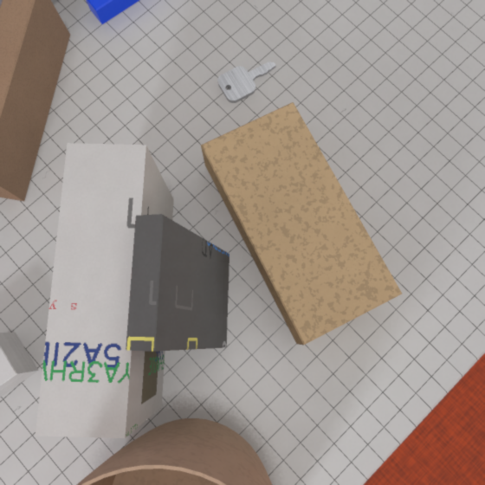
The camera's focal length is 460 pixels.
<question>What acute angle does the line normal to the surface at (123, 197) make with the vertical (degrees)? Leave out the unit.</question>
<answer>0</answer>
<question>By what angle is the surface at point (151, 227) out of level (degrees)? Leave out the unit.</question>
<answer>16</answer>
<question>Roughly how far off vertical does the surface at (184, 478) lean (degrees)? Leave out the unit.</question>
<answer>90</answer>
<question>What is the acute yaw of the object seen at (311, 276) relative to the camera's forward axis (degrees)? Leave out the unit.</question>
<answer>26</answer>
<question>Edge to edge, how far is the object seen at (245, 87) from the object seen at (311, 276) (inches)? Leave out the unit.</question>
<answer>1.2</answer>
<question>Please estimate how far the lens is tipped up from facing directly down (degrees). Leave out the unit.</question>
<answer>12</answer>
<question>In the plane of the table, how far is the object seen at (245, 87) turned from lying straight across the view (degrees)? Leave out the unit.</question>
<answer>29</answer>
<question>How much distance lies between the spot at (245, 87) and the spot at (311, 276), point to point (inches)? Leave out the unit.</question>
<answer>5.4</answer>
